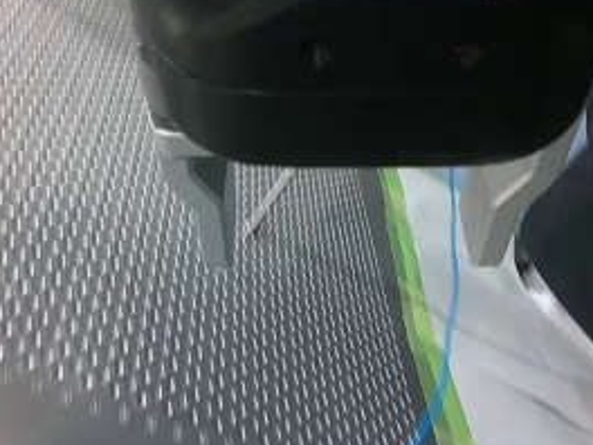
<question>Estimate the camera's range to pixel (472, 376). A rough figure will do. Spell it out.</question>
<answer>seventy-five centimetres</answer>
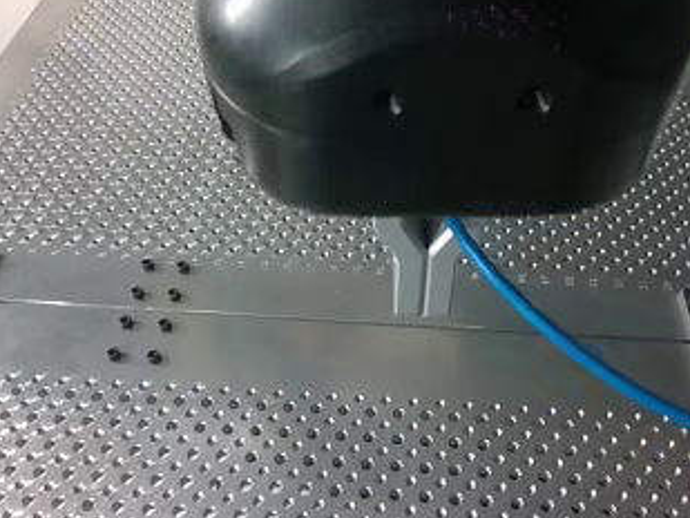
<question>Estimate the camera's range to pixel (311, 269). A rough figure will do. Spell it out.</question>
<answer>fifty-eight centimetres</answer>
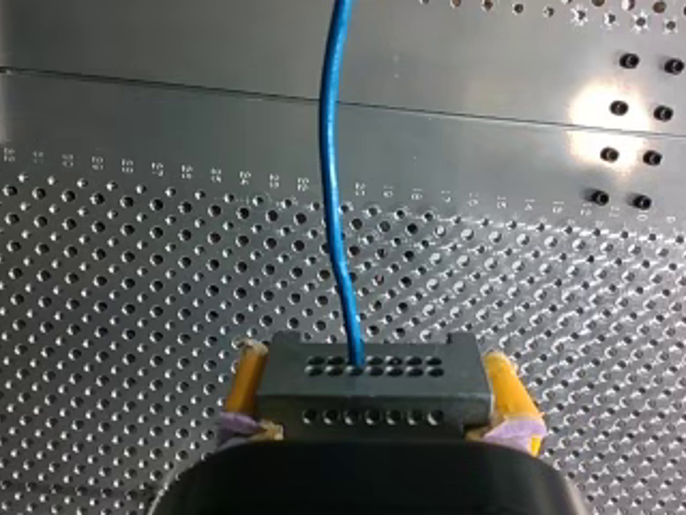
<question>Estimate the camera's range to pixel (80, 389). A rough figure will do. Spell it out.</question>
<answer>fifty centimetres</answer>
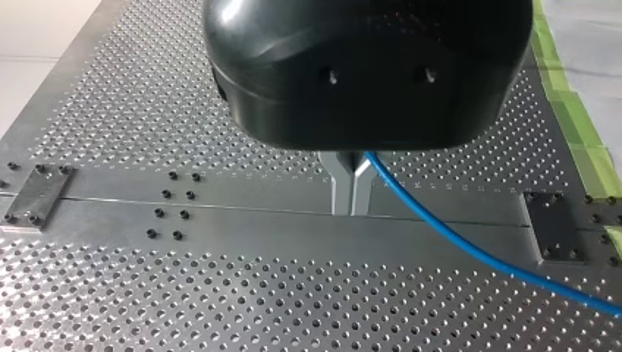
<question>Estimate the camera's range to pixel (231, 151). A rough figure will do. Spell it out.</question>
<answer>sixty-one centimetres</answer>
